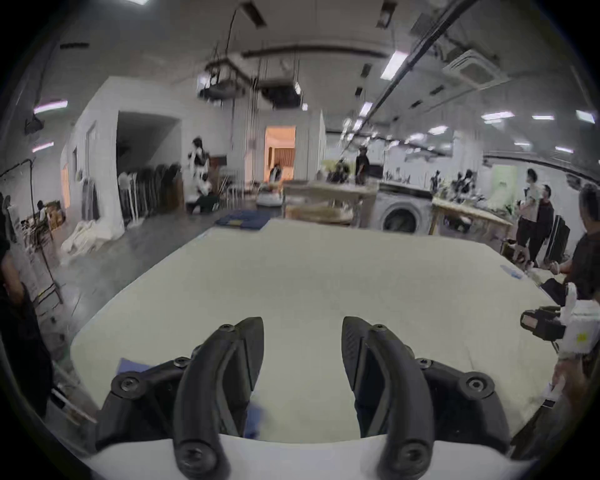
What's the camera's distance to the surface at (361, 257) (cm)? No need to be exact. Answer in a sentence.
From the lens, the surface at (361, 257) is about 71 centimetres away.
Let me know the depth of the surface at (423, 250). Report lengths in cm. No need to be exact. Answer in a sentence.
The depth of the surface at (423, 250) is 83 centimetres.
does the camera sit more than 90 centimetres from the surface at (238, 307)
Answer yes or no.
No
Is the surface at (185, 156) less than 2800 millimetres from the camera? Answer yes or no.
No
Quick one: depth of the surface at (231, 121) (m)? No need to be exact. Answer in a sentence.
The camera is separated from the surface at (231, 121) by 4.98 metres.
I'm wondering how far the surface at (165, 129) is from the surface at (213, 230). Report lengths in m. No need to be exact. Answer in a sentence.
The segment joining the surface at (213, 230) and the surface at (165, 129) has a length of 5.15 metres.
